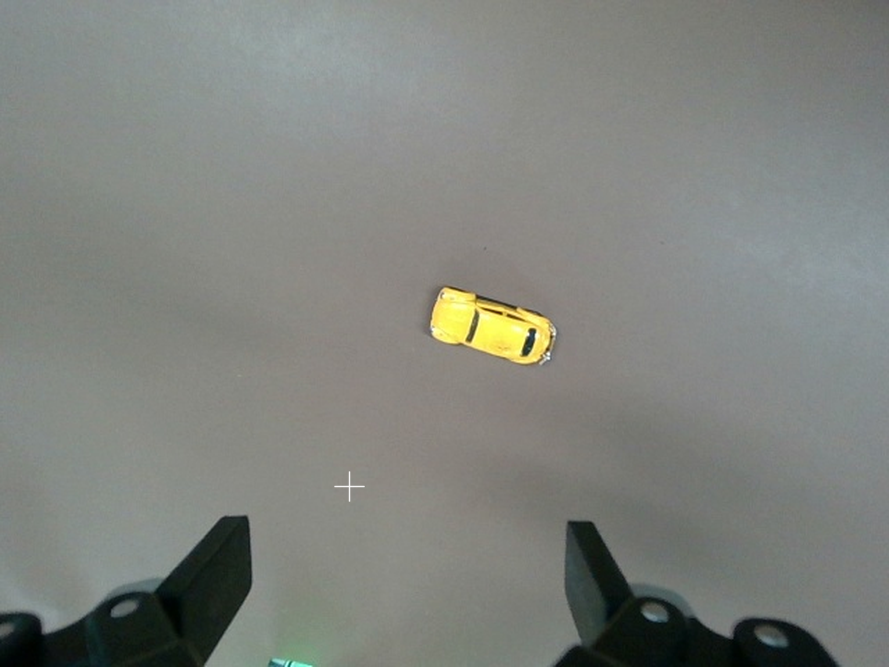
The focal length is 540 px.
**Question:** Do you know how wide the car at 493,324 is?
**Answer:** 4.4 cm

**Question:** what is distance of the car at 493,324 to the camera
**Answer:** 45.5 cm

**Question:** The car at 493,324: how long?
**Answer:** 11.1 cm

